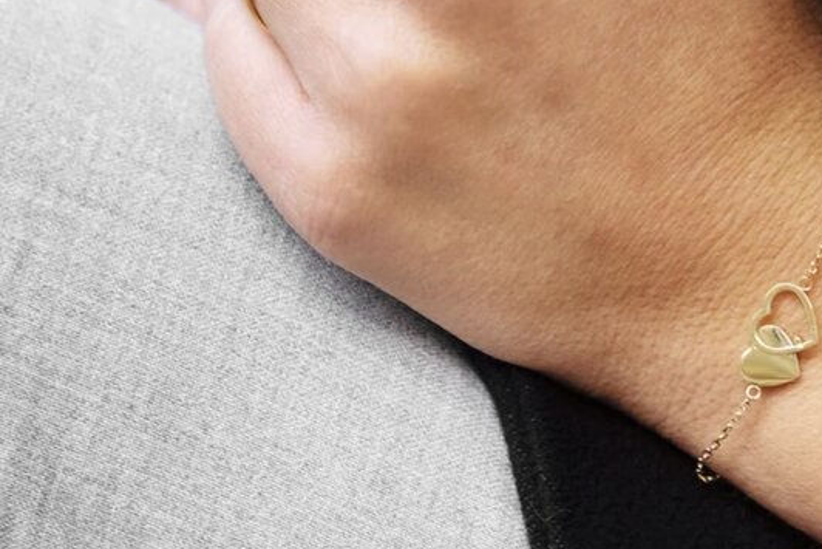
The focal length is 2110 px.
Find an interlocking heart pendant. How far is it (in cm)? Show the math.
Position in the image: (777, 340)
Edge pixels: (760, 384), (798, 283)
Apparent size = sqrt((798 - 760)**2 + (384 - 283)**2) = 108 px
True size ~ 1.5 cm
Distance from the camera = focal length * true size / apparent size = 2110 * 1.5 / 108 = 29.3 cm
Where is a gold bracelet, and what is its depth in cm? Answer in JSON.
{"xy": [773, 339], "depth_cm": 30.0}
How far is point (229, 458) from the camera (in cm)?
29.4
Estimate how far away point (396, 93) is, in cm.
29.3
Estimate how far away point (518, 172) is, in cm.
29.7
